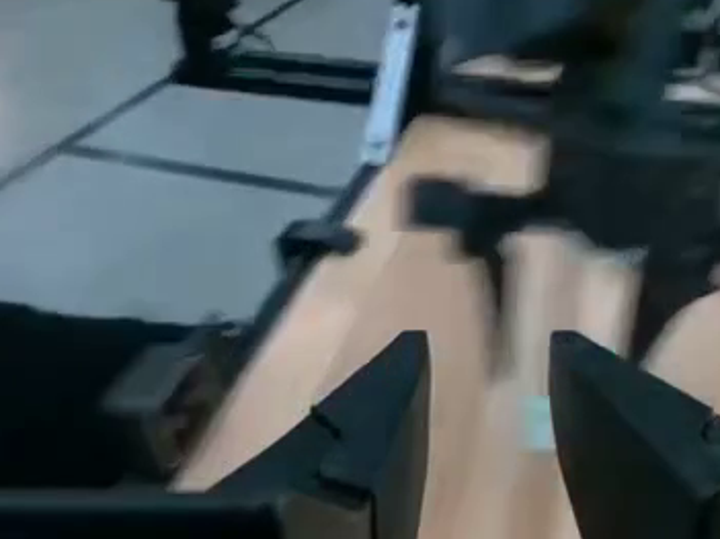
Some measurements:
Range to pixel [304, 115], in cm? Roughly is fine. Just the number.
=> 246
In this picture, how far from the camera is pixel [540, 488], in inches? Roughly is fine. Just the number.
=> 13
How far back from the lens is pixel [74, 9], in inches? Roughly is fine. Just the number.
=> 140
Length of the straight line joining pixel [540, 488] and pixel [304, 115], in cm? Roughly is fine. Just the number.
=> 227
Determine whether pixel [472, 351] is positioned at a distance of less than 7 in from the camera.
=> no
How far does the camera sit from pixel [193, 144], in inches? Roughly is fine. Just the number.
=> 91
